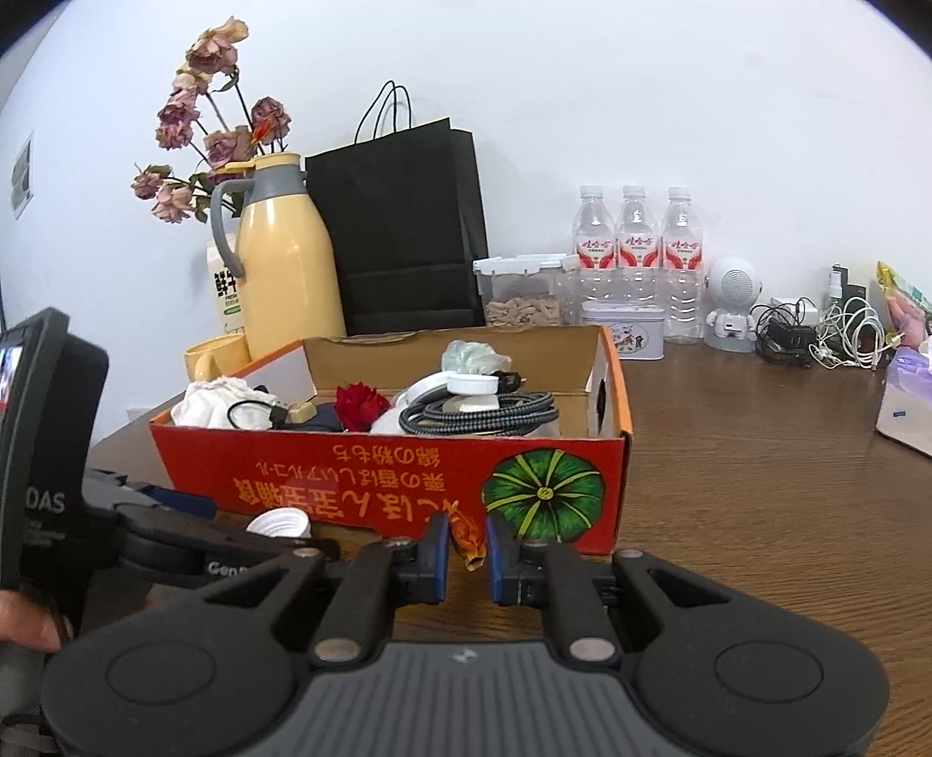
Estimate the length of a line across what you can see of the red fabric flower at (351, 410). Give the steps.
True span ≈ 3.6 cm
Edge pixels: (341, 423), (371, 388)
Span in the image = sqrt((371 - 341)^2 + (423 - 388)^2) = 46 px
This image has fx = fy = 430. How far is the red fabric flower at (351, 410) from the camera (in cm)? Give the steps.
Distance from the camera = focal length * true span / span in the image = 430 * 3.6 / 46 = 33.7 cm
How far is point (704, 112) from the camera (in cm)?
44.7
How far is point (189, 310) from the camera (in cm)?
86.7
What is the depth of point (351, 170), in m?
0.544
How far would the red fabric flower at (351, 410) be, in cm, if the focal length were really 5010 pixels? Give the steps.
Distance from the camera = focal length * true span / span in the image = 5010 * 3.6 / 46 = 392.1 cm
